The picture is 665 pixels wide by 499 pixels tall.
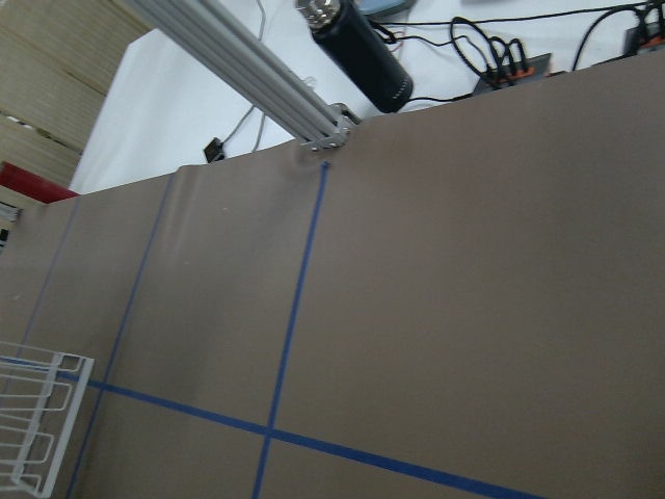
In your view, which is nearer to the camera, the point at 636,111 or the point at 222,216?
the point at 636,111

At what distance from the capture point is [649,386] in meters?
0.35

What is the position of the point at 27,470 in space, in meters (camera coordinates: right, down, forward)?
(-0.430, 0.314, 0.671)

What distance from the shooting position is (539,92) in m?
0.48

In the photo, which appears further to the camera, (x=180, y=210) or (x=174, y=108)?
(x=174, y=108)

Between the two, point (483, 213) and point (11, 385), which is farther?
point (11, 385)

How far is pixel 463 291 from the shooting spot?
447mm

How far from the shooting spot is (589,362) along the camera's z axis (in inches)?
14.84

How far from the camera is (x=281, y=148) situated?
0.65 metres

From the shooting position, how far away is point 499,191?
0.46 metres

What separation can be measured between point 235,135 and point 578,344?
27.00 inches

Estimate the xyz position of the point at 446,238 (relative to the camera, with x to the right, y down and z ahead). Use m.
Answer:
(0.112, -0.009, 0.475)

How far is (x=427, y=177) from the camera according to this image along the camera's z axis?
0.51 metres

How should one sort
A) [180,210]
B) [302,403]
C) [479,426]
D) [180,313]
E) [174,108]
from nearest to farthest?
[479,426], [302,403], [180,313], [180,210], [174,108]

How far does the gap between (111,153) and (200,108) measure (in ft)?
0.88

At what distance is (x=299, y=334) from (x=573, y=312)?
27.0 cm

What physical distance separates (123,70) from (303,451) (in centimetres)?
110.7

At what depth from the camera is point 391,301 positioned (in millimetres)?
481

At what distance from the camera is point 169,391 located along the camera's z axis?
1.935 feet

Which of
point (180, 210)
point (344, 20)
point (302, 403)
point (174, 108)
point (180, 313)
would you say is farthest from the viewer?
point (174, 108)

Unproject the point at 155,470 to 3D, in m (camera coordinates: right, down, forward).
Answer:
(-0.207, 0.259, 0.557)

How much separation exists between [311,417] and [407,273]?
17.3cm

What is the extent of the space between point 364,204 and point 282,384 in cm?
21.6
